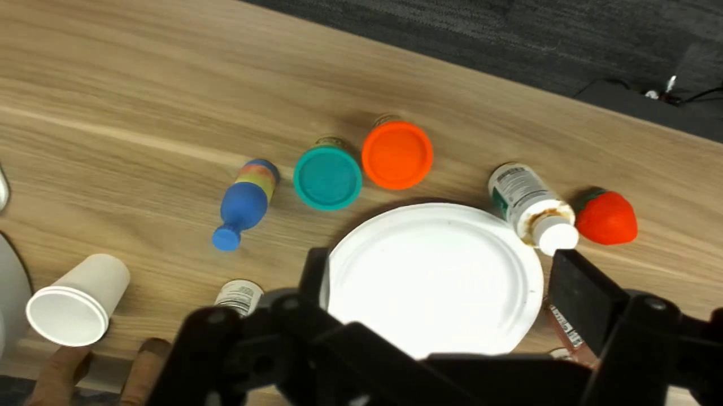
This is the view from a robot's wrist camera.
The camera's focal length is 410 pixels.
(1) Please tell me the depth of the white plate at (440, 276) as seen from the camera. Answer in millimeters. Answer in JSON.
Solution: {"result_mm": 407}
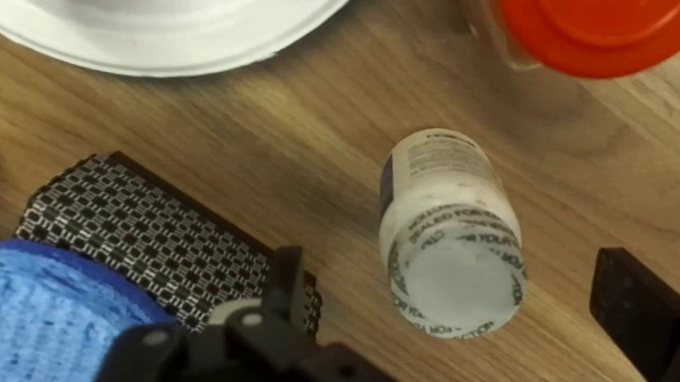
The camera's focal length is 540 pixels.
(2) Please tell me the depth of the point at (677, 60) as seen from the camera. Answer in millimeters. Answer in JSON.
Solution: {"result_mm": 206}
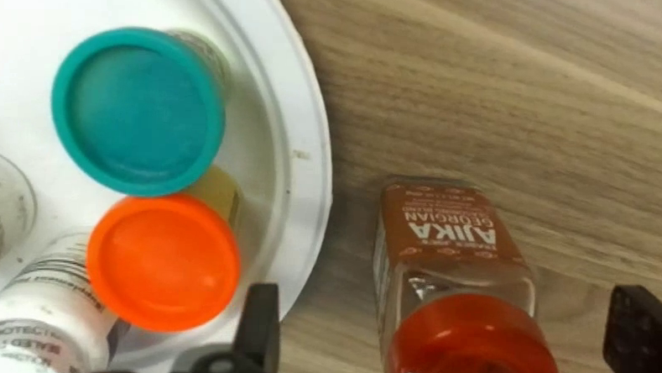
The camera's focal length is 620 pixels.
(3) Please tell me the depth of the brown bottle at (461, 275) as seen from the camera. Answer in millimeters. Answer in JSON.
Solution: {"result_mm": 173}
